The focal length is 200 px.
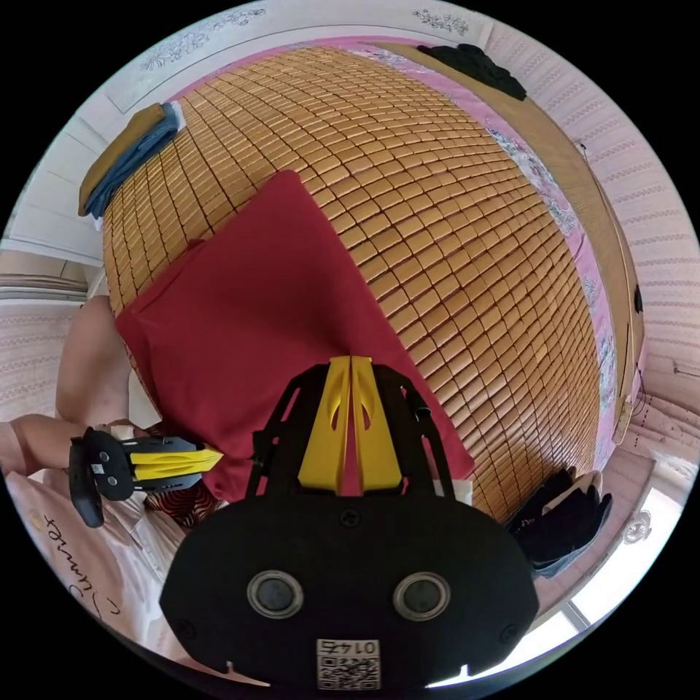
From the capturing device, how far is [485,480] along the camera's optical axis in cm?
27.6

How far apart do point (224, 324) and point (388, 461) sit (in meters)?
0.233

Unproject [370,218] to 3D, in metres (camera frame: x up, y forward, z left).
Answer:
(0.174, 0.222, -0.024)

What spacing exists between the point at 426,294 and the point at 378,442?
218 mm

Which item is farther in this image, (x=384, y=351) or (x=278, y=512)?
(x=384, y=351)

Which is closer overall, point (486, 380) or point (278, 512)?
point (278, 512)

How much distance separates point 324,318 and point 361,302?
0.147 feet

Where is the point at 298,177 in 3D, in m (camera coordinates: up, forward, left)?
(0.232, 0.199, 0.069)

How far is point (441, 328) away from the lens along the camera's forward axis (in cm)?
24.5

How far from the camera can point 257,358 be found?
8.66 inches

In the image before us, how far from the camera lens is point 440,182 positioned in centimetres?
22.0

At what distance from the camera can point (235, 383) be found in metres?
0.221

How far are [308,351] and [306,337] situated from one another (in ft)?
0.048

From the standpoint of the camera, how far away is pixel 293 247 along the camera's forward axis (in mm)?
208

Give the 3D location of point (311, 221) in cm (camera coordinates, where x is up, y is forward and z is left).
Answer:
(15.8, 20.6, 4.7)

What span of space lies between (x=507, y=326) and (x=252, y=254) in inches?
14.16

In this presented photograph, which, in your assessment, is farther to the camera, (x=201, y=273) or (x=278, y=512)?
(x=201, y=273)

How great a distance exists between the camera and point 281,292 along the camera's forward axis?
0.702 ft

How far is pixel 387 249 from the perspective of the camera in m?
0.229

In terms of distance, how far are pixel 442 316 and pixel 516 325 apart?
13.8cm

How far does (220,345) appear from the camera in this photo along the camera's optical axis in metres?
0.215
